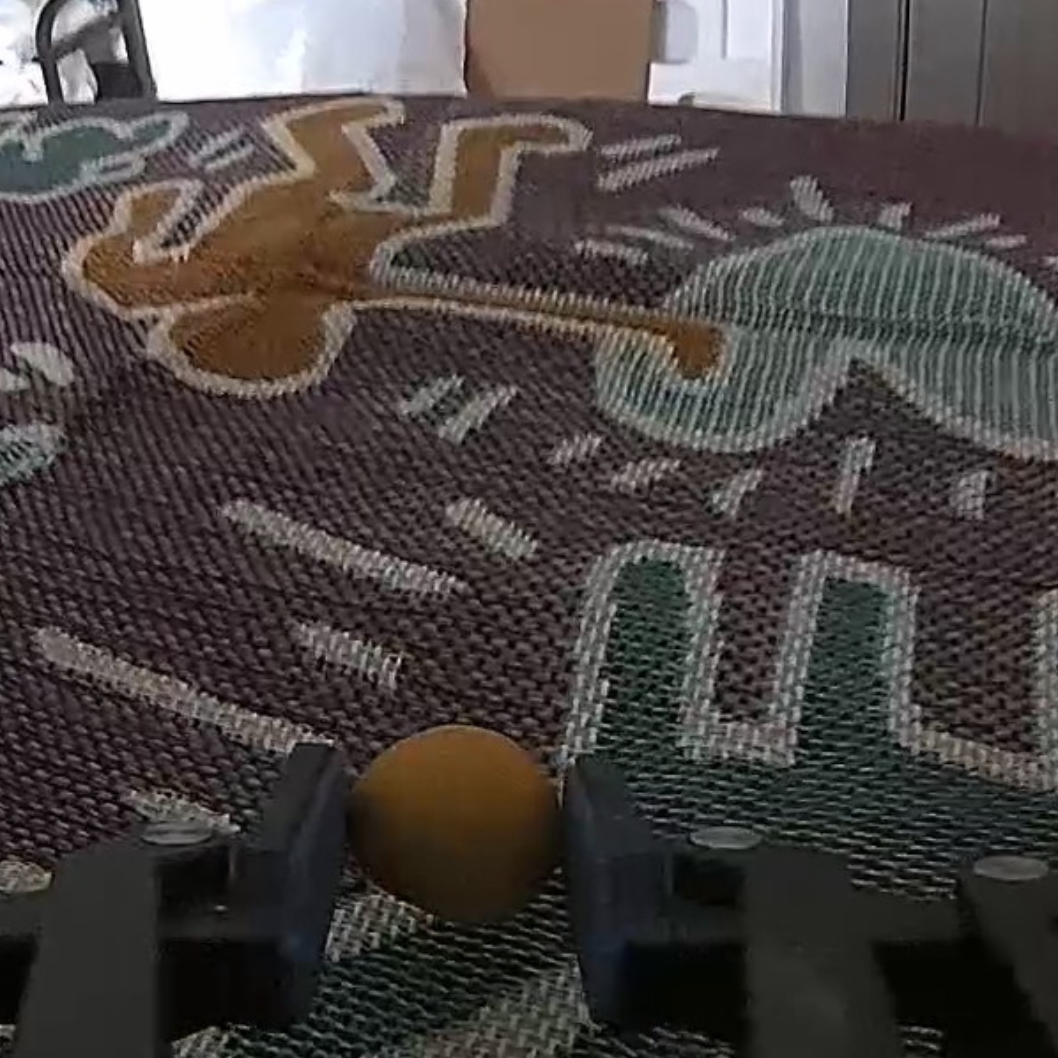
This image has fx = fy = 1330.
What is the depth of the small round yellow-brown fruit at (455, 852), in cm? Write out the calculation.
Physical span ≈ 2.0 cm
Endpoints: (455, 726), (455, 922)
Span in the image = 922 - 726 = 196 px
Depth = focal length · physical span / span in the image = 1330 · 2.0 / 196 = 13.6 cm
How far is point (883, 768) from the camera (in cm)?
19.3
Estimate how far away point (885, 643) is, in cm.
21.6
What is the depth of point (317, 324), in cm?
32.1
